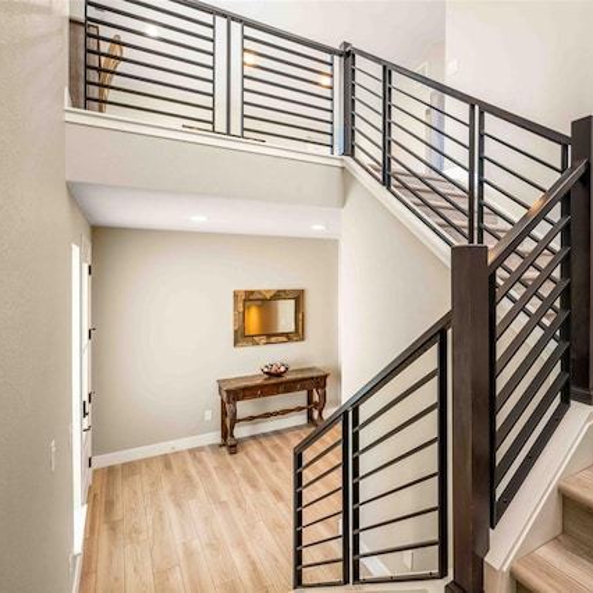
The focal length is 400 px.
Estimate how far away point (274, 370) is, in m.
5.047
